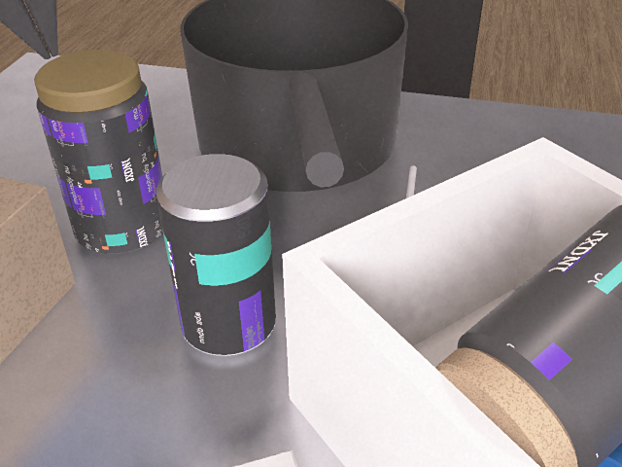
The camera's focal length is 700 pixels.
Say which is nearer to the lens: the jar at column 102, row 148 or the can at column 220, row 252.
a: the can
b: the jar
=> a
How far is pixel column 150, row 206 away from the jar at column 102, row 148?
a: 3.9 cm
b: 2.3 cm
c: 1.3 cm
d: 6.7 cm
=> d
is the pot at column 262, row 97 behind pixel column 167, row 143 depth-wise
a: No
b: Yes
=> a
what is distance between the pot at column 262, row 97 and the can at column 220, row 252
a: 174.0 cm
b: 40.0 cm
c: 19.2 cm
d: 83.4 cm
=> c
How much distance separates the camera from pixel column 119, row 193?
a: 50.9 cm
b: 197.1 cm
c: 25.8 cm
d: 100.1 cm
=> a
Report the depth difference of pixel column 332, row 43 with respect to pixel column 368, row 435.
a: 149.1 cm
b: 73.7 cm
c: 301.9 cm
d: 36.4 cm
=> d
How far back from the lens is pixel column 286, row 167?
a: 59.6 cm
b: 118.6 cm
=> a
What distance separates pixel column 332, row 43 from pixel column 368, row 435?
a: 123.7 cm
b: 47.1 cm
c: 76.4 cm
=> b
